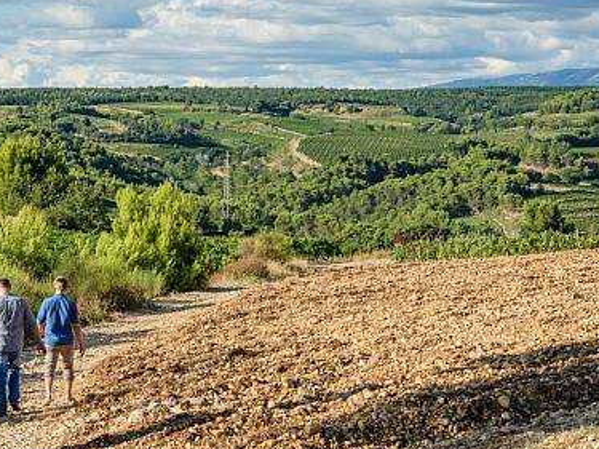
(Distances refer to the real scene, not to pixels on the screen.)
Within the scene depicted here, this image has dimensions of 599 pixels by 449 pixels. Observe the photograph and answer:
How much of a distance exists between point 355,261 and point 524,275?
2202cm

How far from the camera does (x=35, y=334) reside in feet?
48.5

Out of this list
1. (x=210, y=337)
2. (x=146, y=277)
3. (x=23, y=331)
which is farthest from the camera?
(x=146, y=277)

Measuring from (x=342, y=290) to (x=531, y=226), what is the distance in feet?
157

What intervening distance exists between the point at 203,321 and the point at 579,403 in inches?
486

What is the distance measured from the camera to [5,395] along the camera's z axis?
14.6 m

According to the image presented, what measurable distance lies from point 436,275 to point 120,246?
10.1m

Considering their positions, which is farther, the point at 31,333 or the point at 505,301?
the point at 505,301

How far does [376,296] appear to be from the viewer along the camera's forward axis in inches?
941

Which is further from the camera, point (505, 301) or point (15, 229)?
point (15, 229)

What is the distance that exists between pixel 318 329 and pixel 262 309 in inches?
205

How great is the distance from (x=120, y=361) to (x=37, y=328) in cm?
404

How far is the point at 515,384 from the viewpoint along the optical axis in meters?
12.6

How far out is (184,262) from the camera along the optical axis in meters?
35.2

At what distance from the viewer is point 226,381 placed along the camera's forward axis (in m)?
15.1

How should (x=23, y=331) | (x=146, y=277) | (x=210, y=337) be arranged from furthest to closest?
(x=146, y=277) > (x=210, y=337) > (x=23, y=331)

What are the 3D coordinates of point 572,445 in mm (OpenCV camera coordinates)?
(2424, 1958, 10109)

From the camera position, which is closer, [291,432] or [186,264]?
[291,432]

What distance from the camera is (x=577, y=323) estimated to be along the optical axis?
16.1 meters

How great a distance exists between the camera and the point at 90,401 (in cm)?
1531

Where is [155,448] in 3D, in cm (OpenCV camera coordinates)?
(-152, 237, 1226)

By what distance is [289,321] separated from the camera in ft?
68.8

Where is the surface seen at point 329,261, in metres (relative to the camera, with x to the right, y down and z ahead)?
(1.22, 1.47, 46.16)
